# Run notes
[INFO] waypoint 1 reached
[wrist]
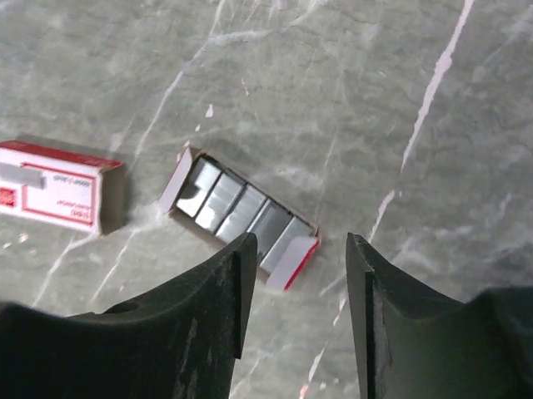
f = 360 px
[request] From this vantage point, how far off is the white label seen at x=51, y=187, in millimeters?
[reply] 188 mm
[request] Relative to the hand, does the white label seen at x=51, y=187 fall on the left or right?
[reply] left
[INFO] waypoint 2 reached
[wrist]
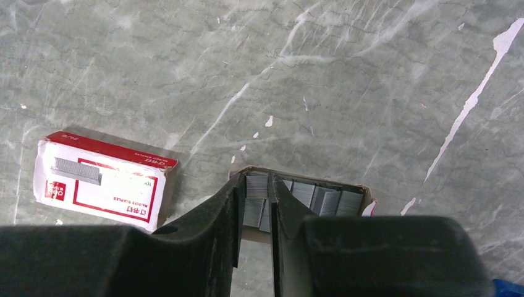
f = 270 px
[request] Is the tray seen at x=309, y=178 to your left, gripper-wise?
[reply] no
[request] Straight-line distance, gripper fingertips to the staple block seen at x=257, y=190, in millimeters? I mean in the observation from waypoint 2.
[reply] 13 mm
